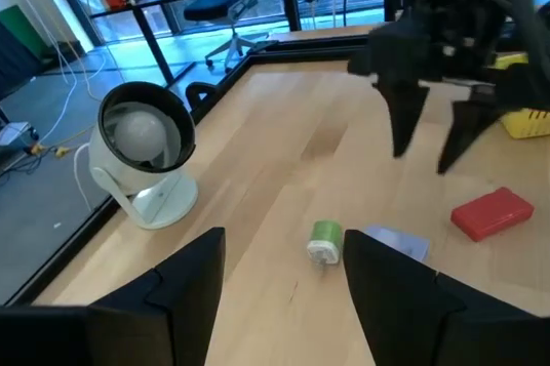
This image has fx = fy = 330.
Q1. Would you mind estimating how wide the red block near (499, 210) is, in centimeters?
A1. 3.7 cm

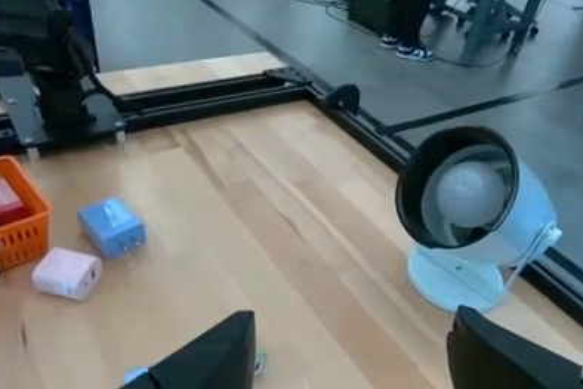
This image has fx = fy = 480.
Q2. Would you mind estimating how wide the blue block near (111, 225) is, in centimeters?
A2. 4.7 cm

